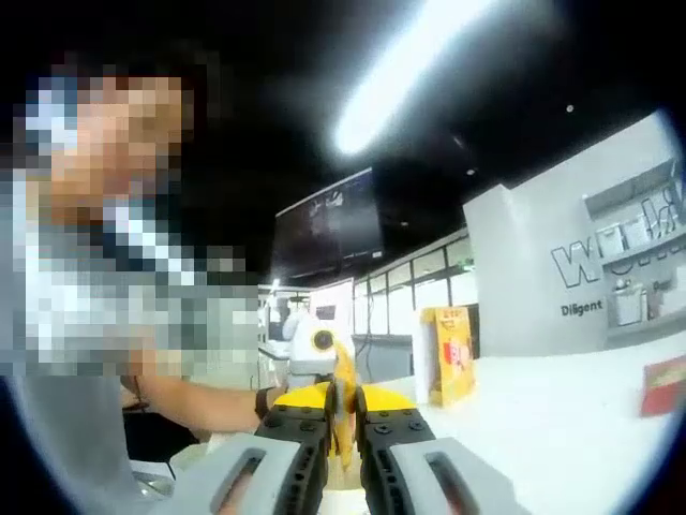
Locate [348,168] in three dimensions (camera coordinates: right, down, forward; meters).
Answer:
(0.022, -1.191, 2.297)

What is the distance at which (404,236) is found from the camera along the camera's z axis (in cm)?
370.3

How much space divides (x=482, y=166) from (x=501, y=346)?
85.04 inches

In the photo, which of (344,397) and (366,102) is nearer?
(344,397)

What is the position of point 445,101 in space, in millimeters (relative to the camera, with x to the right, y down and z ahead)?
(918, -1635, 1476)

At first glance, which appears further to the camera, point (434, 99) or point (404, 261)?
point (404, 261)

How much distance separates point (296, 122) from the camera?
168.2 cm

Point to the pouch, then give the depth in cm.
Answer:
(343, 388), 10.3 cm

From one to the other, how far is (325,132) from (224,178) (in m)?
1.269

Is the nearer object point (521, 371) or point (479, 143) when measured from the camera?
point (521, 371)

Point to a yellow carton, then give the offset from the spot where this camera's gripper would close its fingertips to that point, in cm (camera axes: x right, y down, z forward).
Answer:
(450,354), offset (24.1, 13.4, 35.8)

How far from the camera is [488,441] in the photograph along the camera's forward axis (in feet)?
0.732

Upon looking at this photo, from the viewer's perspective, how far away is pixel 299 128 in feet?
5.731

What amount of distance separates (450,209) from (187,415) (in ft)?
11.620

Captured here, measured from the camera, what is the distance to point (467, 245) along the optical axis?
3.222 metres

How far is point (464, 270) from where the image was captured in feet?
10.675

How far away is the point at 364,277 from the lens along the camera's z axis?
551.2 centimetres

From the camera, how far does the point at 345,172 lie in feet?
7.652

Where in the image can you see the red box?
(665, 385)

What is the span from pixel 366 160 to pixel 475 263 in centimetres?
178.8
